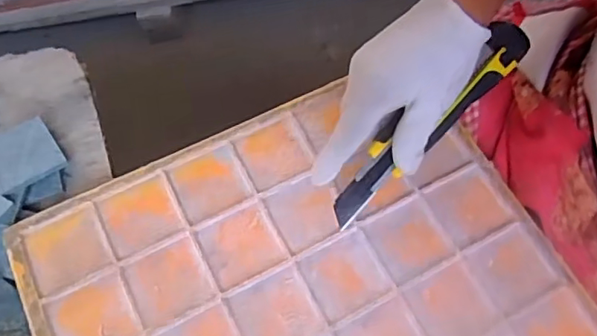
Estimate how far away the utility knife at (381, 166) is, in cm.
38.4
